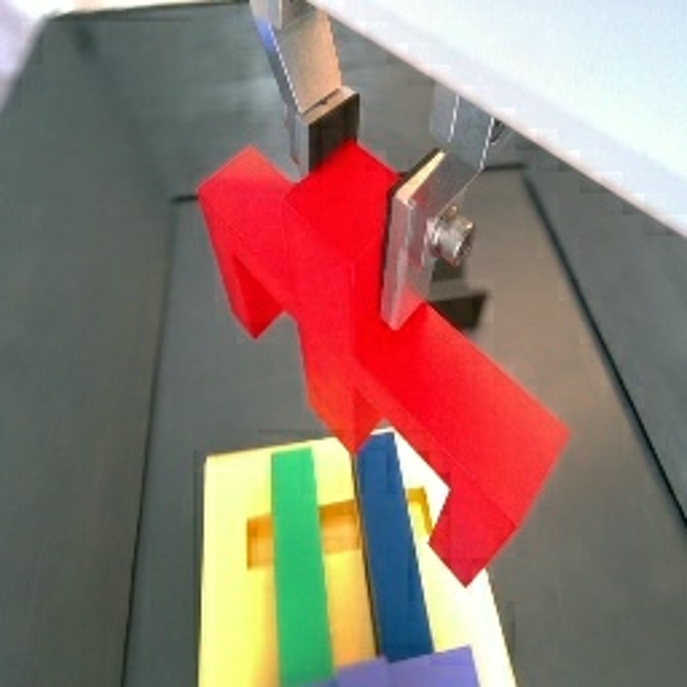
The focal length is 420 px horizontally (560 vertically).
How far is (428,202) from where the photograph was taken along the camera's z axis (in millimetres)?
118

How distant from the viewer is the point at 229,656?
312 millimetres

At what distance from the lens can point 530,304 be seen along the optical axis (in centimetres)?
53.8

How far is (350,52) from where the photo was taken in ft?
2.027

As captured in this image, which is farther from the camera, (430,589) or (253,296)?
(430,589)

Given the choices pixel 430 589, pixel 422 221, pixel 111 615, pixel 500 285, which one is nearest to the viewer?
pixel 422 221

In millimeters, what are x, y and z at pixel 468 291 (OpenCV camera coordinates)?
(153, -48, 484)

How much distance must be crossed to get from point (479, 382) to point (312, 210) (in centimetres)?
7.3

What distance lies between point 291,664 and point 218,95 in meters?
0.560

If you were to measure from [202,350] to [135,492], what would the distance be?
0.145 meters

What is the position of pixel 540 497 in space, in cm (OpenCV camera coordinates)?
(20.8, 11.5, 42.3)

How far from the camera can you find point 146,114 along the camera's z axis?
23.67 inches

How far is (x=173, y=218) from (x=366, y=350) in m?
0.539

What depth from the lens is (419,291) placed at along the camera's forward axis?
145 millimetres

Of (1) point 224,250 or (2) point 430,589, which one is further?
(2) point 430,589

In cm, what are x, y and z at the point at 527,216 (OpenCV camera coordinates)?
(28.1, -14.4, 61.3)

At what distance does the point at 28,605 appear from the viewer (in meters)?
0.314

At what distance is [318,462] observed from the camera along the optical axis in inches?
15.07

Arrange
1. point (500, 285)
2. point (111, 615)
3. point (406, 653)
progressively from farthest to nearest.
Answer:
point (500, 285) → point (111, 615) → point (406, 653)

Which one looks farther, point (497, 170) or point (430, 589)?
point (497, 170)

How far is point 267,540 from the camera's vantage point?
0.374m

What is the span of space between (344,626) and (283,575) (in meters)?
0.058

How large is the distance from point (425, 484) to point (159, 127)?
52.5cm
